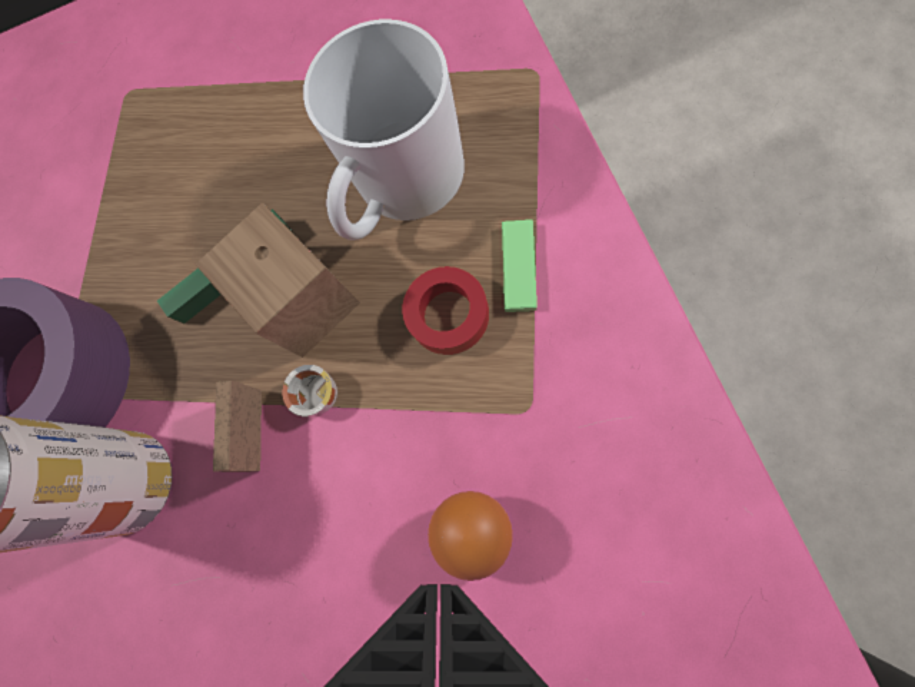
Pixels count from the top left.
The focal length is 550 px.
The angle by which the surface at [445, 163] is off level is 88 degrees.
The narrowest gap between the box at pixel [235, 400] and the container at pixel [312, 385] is 2.2 cm.
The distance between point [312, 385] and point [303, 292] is 7.3 cm.
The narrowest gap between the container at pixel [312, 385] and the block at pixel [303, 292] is 1.1 cm.
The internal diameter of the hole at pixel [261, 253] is 0.9 cm.
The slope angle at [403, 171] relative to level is 89 degrees.
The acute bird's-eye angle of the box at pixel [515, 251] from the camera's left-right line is 89 degrees.
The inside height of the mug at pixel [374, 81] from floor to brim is 8.4 cm.
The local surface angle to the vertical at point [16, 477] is 1 degree.
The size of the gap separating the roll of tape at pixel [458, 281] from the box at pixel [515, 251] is 1.0 cm.
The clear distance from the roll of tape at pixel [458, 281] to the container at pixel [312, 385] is 5.8 cm.
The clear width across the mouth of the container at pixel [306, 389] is 2.5 cm.
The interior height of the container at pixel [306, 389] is 1.2 cm.
